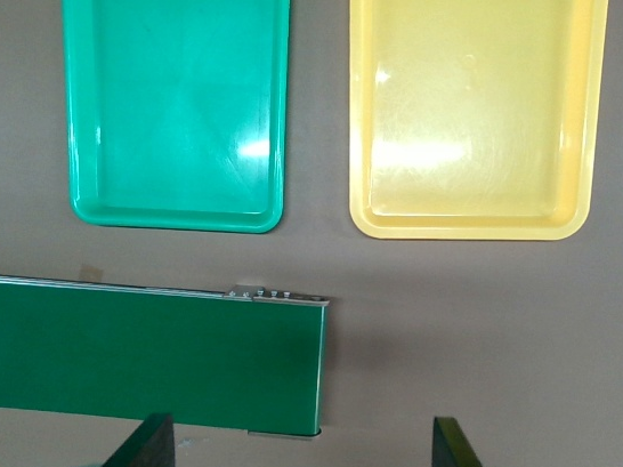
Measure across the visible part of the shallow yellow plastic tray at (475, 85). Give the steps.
Physical size ~ 26.5 cm
Edge pixels: (350, 115), (597, 115)
Size in the image = 597 - 350 = 247 px
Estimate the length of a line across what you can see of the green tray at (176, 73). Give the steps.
Physical size ~ 25.1 cm
Edge pixels: (67, 111), (284, 111)
Size in the image = 284 - 67 = 217 px
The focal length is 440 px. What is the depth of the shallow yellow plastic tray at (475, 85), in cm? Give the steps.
Distance from the camera = focal length * physical size / size in the image = 440 * 26.5 / 247 = 47.2 cm
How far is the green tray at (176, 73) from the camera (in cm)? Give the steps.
Distance from the camera = focal length * physical size / size in the image = 440 * 25.1 / 217 = 50.9 cm
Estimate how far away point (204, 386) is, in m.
0.492
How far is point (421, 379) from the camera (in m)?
0.551
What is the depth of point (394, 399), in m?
0.557
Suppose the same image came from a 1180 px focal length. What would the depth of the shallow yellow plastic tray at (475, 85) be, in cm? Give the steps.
Distance from the camera = focal length * physical size / size in the image = 1180 * 26.5 / 247 = 126.6 cm
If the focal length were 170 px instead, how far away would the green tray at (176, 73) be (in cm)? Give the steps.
Distance from the camera = focal length * physical size / size in the image = 170 * 25.1 / 217 = 19.7 cm
